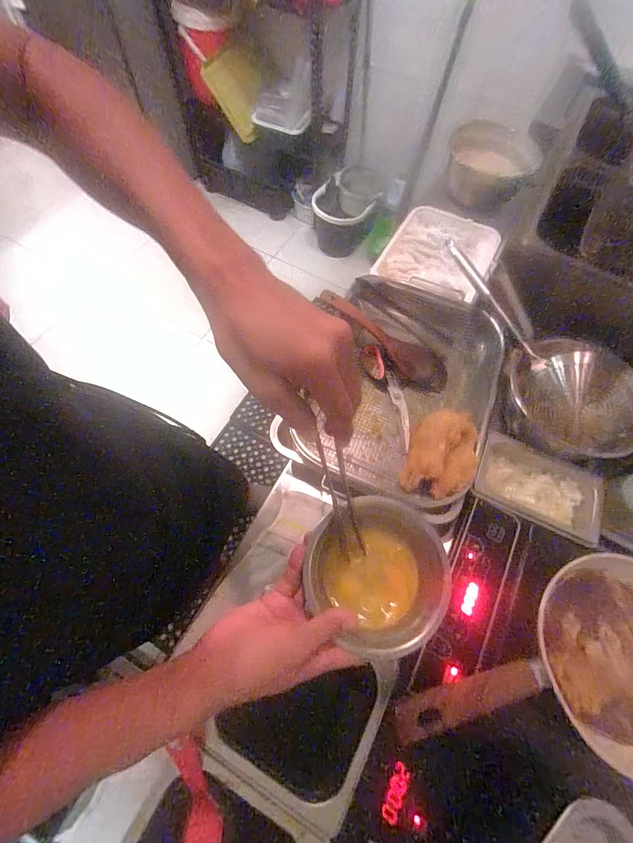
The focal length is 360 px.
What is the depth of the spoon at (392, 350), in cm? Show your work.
Opposite edges: (319, 304), (446, 380)
Actual size across the line of sight ≈ 26.6 cm
Size in pixels = √((446 − 319)² + (380 − 304)²) = 148 px
Depth = focal length × actual size ÷ size in pixels = 360 × 26.6 ÷ 148 = 64.7 cm
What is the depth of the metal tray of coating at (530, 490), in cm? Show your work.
Opposite edges: (479, 462), (601, 516)
Actual size across the line of sight ≈ 19.1 cm
Size in pixels = √((601 − 479)² + (516 − 462)²) = 133 px
Depth = focal length × actual size ÷ size in pixels = 360 × 19.1 ÷ 133 = 51.7 cm
